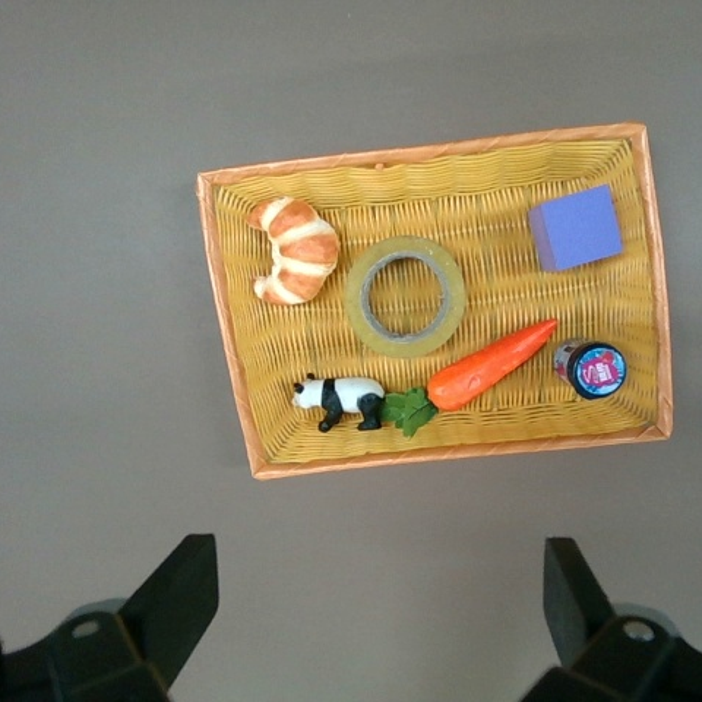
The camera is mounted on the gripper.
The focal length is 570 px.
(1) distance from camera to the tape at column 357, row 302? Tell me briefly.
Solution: Depth: 51.7 centimetres.
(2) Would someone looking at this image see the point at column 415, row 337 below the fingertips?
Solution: No.
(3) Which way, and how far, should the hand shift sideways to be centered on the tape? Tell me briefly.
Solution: 4.3 centimetres to the left.
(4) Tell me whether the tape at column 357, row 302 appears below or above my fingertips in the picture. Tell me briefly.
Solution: In the picture, the tape at column 357, row 302 is above the fingertips.
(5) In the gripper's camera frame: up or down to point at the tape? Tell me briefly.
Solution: Should be up.
